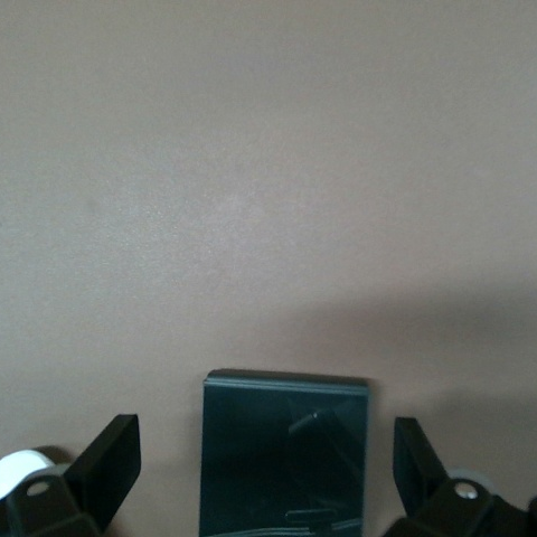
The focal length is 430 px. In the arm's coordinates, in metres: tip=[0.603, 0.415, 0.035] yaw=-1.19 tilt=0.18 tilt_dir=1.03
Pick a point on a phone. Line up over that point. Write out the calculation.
Phone: pixel (286, 453)
Going straight down, the gripper lands at: (280, 407)
Error right in the picture ~ 0.003 m
Error up in the picture ~ -0.020 m
Picture right, in the arm's axes = (cos(yaw), sin(yaw)) = (cos(-1.19), sin(-1.19)) = (0.372, -0.928)
Picture up, in the arm's axes = (-sin(yaw), cos(yaw)) = (0.928, 0.372)
Move = error right * picture right + error up * picture up = 0.003 * (0.372, -0.928) + (-0.020) * (0.928, 0.372) = (-0.017, -0.010) m
Target = tip + move = (0.603, 0.415) + (-0.017, -0.010) = (0.586, 0.405) m
Length of the move = sqrt((-0.017)**2 + (-0.010)**2) = 0.01972 m
Lined up before the move (within 0.02 m)? 0.01972 < 0.02, so yes
